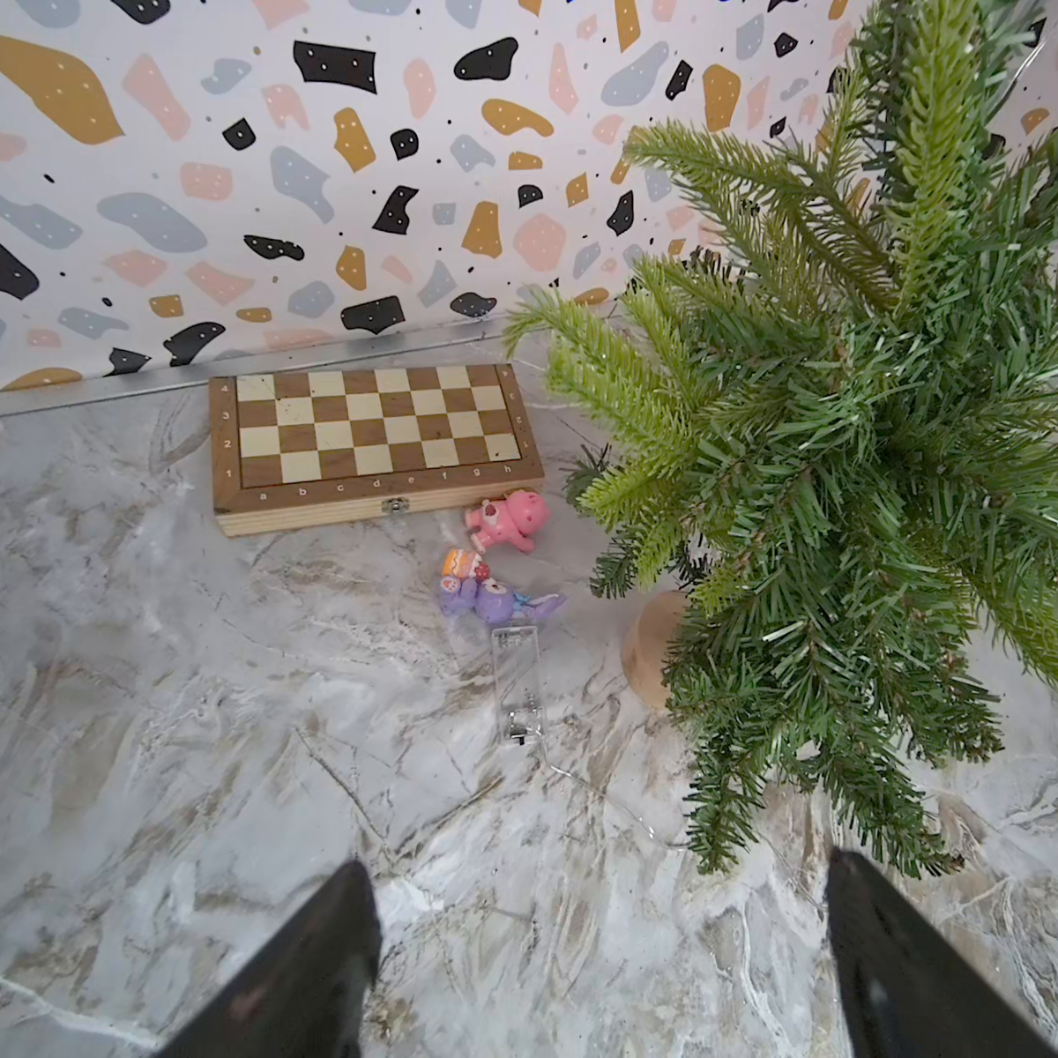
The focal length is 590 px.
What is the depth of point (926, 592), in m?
0.205
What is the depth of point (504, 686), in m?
0.434
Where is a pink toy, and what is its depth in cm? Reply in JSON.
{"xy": [508, 519], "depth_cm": 47.2}
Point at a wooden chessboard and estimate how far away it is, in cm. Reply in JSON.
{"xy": [331, 446], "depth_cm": 45.3}
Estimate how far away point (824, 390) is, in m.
0.190
